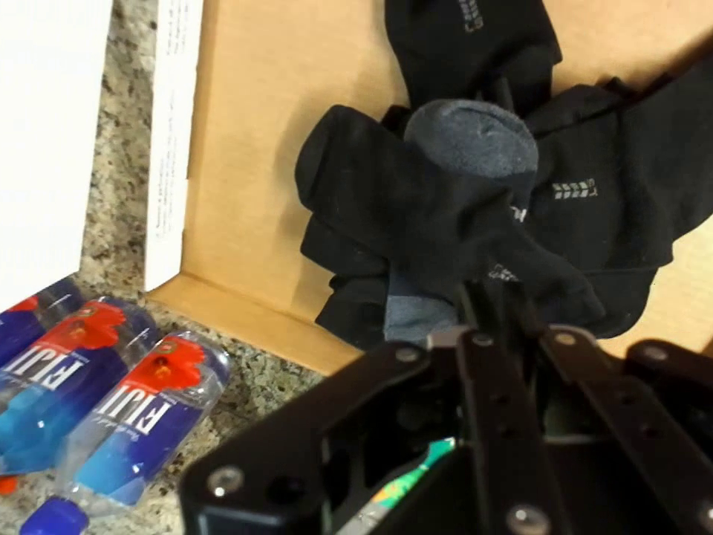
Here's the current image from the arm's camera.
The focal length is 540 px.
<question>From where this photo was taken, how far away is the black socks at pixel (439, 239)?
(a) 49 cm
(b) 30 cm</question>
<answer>b</answer>
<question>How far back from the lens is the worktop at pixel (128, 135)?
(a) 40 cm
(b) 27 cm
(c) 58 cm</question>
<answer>a</answer>
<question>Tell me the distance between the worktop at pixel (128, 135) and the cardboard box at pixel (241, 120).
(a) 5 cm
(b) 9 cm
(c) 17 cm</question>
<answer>b</answer>
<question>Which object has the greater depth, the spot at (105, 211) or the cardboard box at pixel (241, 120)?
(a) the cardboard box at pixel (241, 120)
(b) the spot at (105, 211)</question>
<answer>b</answer>
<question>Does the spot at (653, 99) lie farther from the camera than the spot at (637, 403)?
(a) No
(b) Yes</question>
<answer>b</answer>
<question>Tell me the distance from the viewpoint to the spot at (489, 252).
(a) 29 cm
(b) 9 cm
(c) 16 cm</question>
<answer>a</answer>
